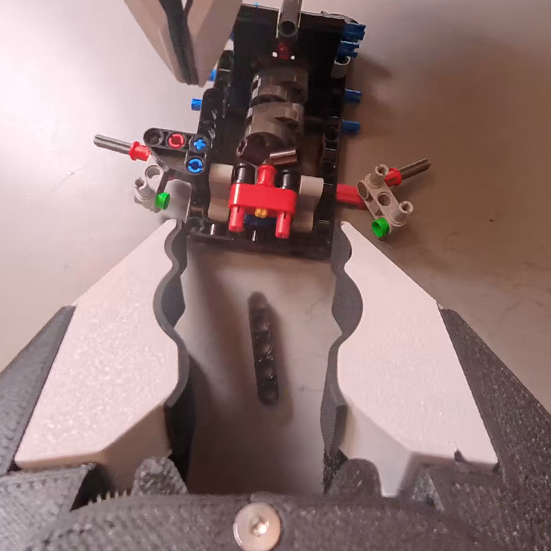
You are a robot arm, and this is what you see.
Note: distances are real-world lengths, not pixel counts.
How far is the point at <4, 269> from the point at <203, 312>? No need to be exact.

Approximately 3 inches.

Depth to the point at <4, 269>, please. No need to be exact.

Approximately 6 inches.

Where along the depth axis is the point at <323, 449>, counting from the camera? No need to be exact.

Approximately 5 inches.

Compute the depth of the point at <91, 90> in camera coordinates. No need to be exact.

Approximately 7 inches.

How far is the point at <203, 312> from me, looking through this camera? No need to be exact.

Approximately 6 inches.

